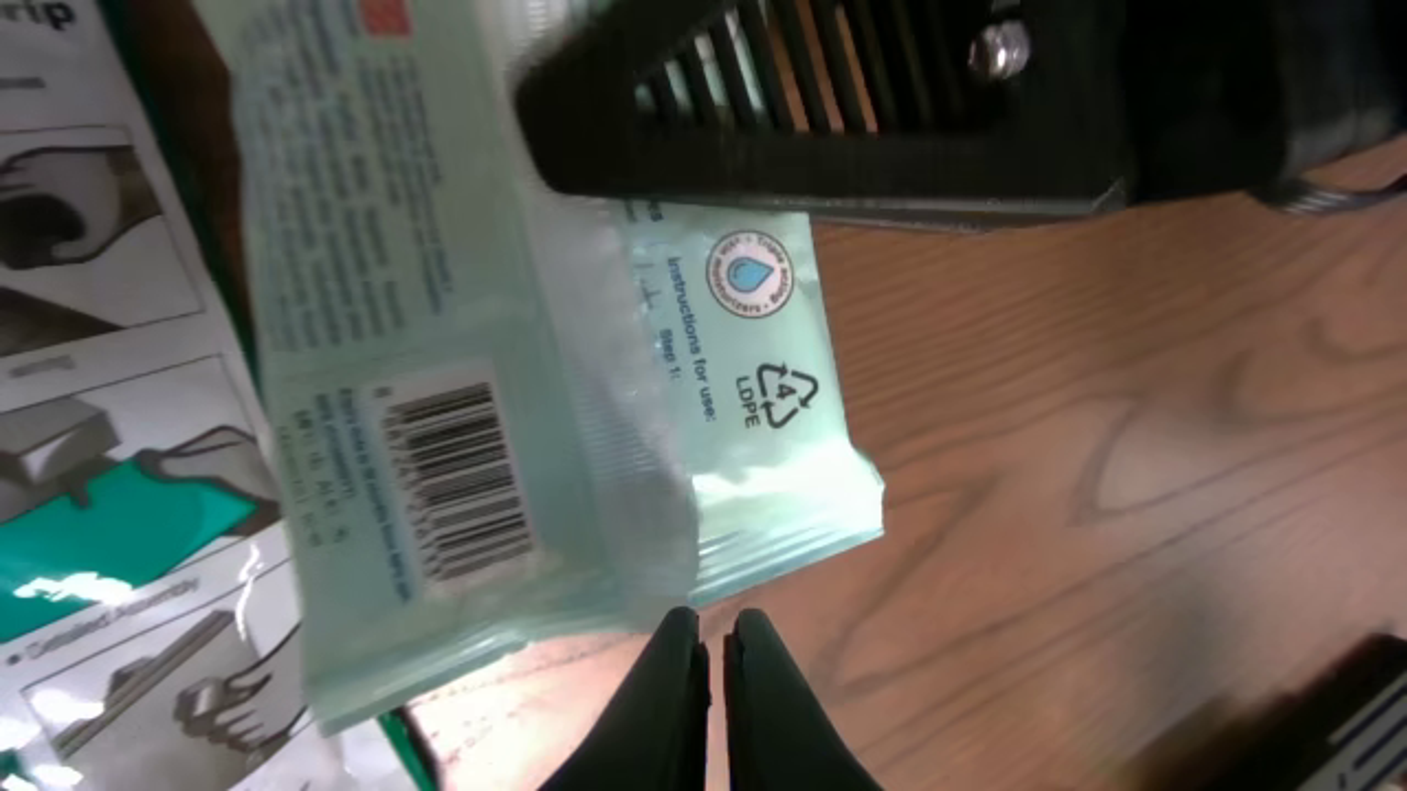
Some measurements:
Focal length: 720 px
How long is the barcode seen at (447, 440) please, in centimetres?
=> 2.4 cm
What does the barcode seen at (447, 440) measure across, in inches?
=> 0.5 in
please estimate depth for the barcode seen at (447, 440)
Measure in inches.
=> 3.6 in
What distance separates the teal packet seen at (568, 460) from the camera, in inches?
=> 3.7 in
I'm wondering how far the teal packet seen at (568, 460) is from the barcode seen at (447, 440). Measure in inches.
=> 0.6 in
